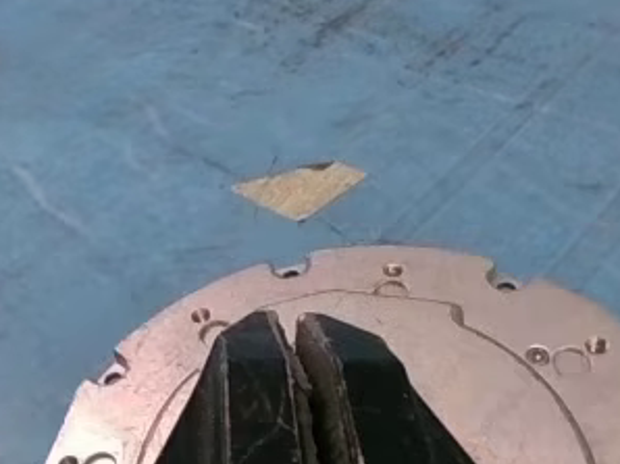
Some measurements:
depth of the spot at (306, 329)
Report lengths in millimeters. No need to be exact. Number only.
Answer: 99
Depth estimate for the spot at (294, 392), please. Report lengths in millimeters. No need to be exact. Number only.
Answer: 78
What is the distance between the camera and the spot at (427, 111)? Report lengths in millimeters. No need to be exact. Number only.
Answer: 235
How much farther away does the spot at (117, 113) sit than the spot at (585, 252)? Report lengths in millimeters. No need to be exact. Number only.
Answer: 78
